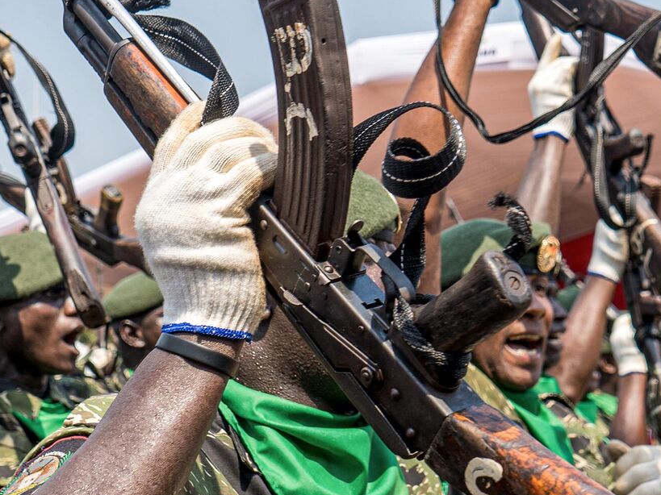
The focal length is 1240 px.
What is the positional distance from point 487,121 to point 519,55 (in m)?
1.50

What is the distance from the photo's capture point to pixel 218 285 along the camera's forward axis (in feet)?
5.85

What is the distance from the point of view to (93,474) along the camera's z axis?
5.45 feet

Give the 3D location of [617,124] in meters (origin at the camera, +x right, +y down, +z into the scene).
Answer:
(1.13, -0.48, 4.91)

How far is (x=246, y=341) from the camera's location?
1808 millimetres

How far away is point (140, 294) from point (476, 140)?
6362mm

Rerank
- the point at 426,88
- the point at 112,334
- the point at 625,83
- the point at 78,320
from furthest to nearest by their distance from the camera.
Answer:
1. the point at 625,83
2. the point at 112,334
3. the point at 78,320
4. the point at 426,88

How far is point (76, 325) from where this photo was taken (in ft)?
15.1

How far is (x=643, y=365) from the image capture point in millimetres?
5353

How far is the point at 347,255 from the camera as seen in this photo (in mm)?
1886

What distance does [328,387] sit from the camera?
2134 mm

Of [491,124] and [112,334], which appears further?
[491,124]

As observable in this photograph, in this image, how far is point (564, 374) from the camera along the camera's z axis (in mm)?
4802

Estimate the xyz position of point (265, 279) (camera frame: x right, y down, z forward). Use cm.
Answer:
(-10, 5, 193)

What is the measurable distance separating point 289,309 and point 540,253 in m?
2.10

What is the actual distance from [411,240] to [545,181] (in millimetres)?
2410

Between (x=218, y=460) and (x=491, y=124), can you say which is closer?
(x=218, y=460)

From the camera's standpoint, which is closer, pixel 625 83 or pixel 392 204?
pixel 392 204

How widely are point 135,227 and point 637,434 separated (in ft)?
12.0

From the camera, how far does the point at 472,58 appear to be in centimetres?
311

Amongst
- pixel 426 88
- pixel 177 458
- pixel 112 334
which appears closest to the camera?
pixel 177 458

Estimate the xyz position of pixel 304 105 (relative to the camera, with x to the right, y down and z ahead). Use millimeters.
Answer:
(-38, -208, 1812)

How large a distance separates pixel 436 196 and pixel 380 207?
93cm
